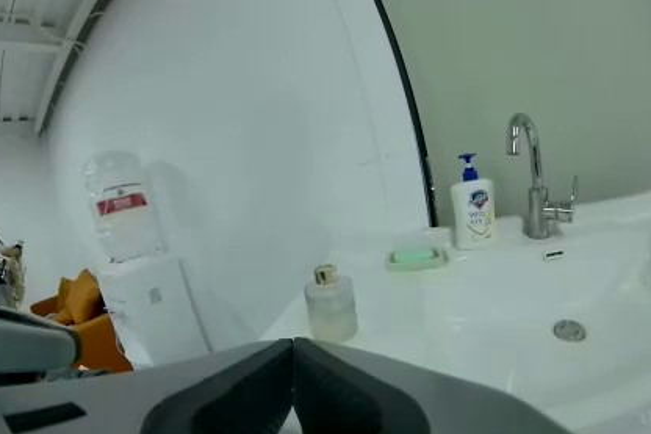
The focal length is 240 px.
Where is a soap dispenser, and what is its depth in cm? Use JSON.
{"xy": [470, 206], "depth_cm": 42.1}
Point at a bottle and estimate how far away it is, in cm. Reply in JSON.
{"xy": [329, 304], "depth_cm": 29.0}
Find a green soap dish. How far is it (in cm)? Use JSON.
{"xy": [415, 257], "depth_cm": 47.5}
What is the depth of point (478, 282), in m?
0.365
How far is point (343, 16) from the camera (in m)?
0.529
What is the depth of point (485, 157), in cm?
54.5
